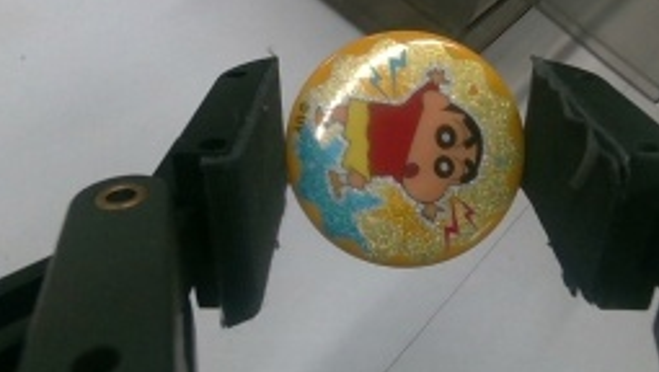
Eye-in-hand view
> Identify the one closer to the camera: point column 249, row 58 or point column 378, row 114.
Point column 378, row 114.
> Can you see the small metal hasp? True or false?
False.
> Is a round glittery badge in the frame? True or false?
True.
